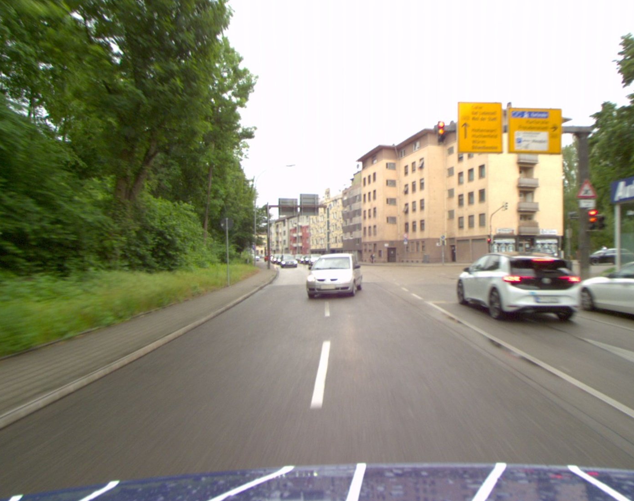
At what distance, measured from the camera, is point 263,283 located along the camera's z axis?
2239 cm

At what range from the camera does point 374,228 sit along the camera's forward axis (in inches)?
2653

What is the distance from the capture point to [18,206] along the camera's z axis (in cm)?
1308

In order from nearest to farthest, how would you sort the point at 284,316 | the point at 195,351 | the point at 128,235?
the point at 195,351, the point at 284,316, the point at 128,235

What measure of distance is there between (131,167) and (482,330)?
14.3 metres

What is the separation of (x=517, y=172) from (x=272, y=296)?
40.4 meters

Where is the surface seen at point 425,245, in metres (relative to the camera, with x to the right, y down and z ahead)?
(15.59, -0.71, 56.49)

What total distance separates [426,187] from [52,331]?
52251 mm

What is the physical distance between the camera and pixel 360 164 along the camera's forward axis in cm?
7307

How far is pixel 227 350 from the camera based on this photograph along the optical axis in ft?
25.2

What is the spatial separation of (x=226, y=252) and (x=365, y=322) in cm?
2736

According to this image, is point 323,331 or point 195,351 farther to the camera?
point 323,331

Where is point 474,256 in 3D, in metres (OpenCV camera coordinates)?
(19.70, 0.71, 48.99)

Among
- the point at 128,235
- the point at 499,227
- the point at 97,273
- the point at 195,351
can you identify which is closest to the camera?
the point at 195,351

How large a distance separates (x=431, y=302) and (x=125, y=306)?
8640 mm

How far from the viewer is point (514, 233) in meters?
46.4

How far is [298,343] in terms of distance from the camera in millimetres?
7873

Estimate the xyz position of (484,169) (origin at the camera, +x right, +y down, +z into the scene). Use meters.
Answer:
(20.14, -9.60, 47.08)

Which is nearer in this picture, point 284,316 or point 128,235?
point 284,316

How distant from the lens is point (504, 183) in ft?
151

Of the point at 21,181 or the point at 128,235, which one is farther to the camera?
the point at 128,235

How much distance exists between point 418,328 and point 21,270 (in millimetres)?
11753

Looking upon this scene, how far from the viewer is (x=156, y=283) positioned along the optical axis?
13652mm
